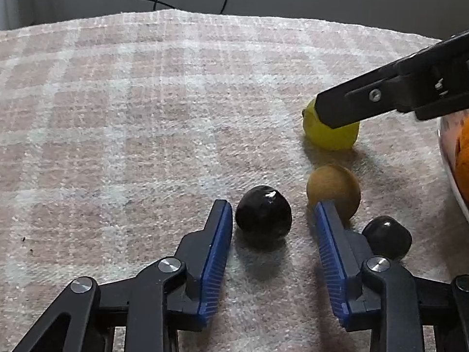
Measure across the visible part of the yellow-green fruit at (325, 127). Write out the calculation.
True span ≈ 3.3 cm
Opposite edges: (302, 115), (354, 143)
Span in the image = sqrt((354 - 302)^2 + (143 - 115)^2) = 59 px
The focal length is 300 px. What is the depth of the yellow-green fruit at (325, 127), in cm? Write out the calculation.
Distance from the camera = focal length * true span / span in the image = 300 * 3.3 / 59 = 16.8 cm
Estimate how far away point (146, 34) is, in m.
0.207
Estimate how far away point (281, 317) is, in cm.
10.5
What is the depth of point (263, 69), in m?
0.211
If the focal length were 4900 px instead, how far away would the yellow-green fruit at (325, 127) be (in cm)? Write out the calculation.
Distance from the camera = focal length * true span / span in the image = 4900 * 3.3 / 59 = 274.1 cm
